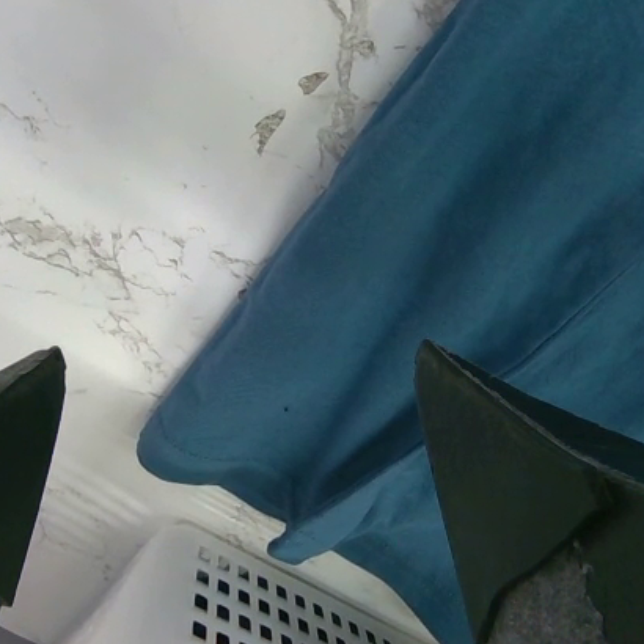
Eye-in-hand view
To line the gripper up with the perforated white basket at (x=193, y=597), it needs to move 0.018 m left.
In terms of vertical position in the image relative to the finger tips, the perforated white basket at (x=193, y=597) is further down.
